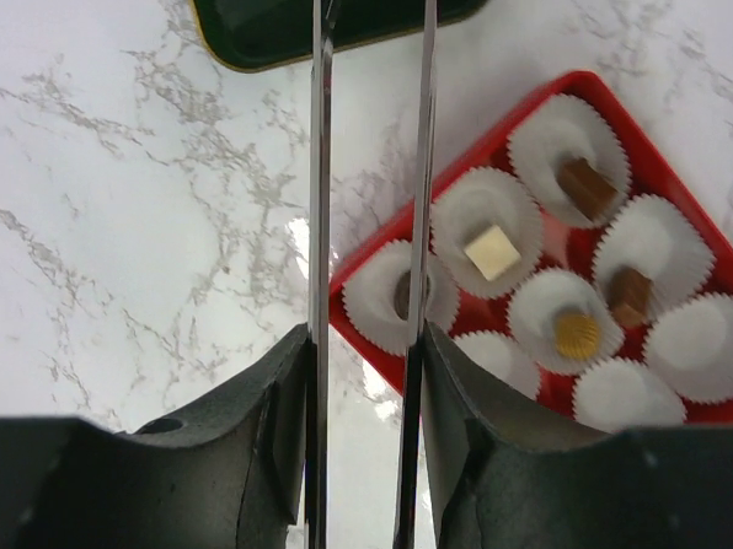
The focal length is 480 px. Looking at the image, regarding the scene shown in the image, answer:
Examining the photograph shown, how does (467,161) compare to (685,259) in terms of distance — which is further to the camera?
(685,259)

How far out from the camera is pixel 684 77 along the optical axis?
30.0 cm

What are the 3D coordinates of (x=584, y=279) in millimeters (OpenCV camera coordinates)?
(142, 3, 311)

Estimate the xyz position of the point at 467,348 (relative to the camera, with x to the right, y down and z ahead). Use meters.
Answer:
(0.068, 0.049, 0.322)

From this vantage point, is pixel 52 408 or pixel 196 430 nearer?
pixel 196 430

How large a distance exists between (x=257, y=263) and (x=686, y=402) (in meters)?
0.313

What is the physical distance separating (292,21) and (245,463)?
30.2 cm

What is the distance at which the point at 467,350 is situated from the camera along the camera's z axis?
0.324m

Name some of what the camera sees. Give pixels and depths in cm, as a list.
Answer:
- cream cube [491,252]: 31.3 cm

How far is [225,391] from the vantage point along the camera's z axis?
0.308ft

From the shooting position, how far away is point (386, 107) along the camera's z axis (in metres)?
0.314

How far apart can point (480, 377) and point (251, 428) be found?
5.0 centimetres

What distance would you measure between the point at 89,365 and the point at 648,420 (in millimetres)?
416

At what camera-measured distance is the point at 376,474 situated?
0.382 metres

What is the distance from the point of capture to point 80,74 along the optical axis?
32.0 cm

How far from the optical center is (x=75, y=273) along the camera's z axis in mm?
354

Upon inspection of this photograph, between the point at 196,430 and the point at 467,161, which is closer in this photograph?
the point at 196,430

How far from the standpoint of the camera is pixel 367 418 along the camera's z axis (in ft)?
1.215
